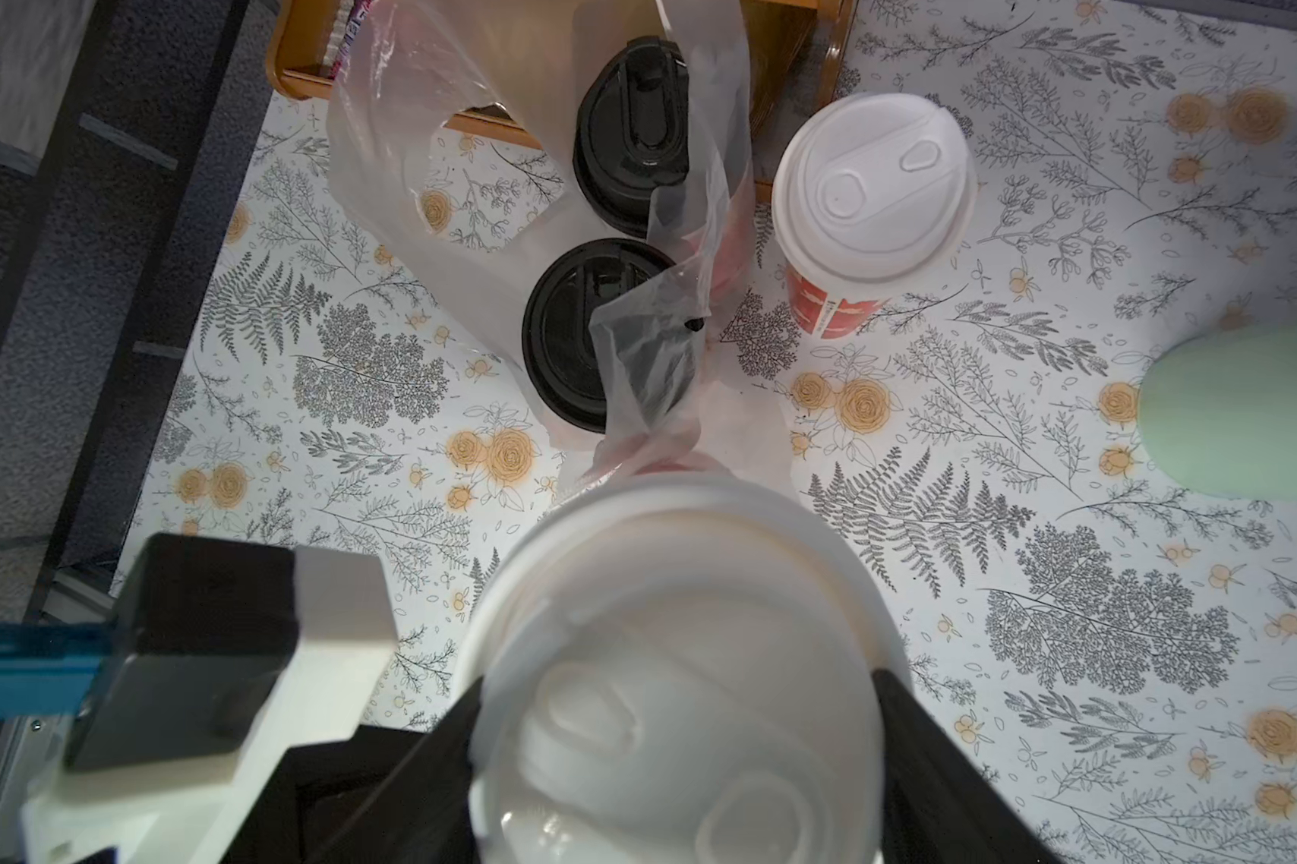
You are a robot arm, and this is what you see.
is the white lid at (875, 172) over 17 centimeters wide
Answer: Nope
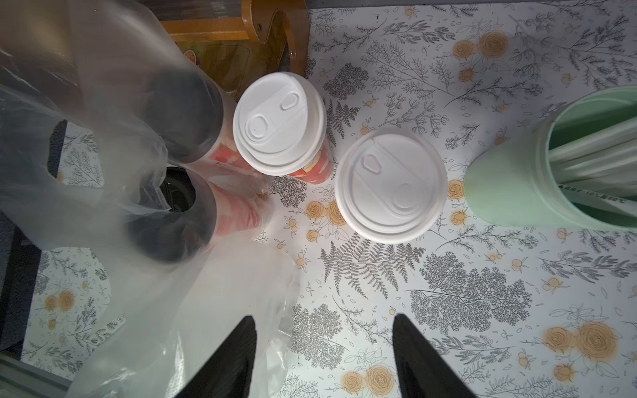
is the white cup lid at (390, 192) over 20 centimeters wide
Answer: Nope
